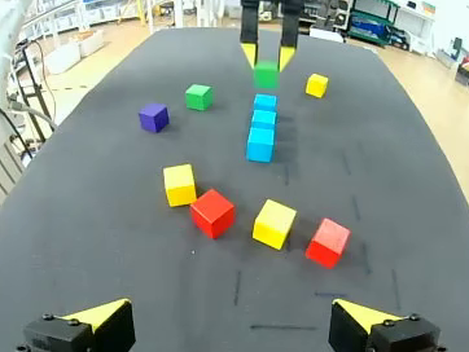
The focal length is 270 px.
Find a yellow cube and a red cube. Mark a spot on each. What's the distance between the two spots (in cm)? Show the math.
Yellow cube: pixel (275, 220), depth: about 24.7 cm
Red cube: pixel (327, 246), depth: about 23.3 cm
Gap in the image plane: about 5.1 cm
Depth gap = 24.7 - 23.3 = 1.4 cm
Total distance = sqrt(gap in the image plane^2 + depth gap^2) = sqrt(5.1^2 + 1.4^2) = 5.3 cm
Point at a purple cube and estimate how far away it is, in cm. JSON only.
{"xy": [153, 117], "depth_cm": 34.4}
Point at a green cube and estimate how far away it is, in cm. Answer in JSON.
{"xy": [200, 95], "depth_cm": 38.2}
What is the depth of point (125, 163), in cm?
32.8
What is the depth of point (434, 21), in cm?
292.0
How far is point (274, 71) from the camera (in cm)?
31.2
